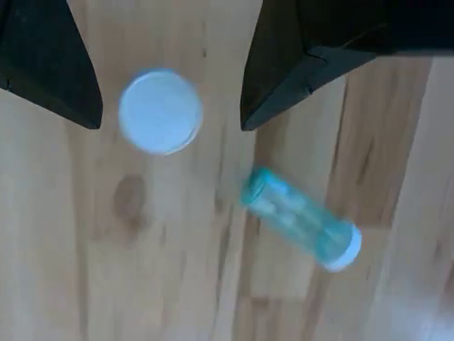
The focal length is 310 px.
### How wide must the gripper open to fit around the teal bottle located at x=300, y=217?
About 2.5 cm across.

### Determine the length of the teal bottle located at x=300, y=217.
Maybe 6.7 cm.

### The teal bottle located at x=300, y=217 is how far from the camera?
Roughly 16.0 cm.

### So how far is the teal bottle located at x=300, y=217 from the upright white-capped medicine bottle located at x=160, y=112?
It comes to 10.1 cm.

